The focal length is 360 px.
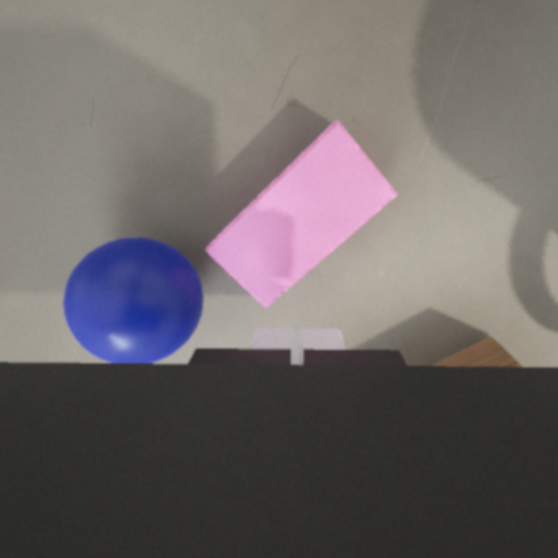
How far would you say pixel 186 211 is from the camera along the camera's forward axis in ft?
0.44

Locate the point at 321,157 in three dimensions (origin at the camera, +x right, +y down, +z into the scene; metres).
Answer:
(0.013, -0.037, 0.108)

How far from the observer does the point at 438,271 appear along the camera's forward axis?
13.7 cm

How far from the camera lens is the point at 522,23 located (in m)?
0.11

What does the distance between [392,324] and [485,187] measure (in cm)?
6.2

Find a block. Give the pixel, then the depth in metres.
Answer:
[302,216], 0.115 metres

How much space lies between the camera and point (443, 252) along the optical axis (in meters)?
0.13

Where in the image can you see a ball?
[133,301]

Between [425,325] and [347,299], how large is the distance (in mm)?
35

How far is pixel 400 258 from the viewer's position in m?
0.14

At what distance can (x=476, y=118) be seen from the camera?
117mm

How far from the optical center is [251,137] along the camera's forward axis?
0.405ft

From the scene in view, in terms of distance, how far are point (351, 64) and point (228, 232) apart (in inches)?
2.62

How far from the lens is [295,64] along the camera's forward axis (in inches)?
4.52

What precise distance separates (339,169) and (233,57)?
0.05 metres

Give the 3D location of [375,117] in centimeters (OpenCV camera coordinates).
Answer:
(3.3, -5.4, 11.9)
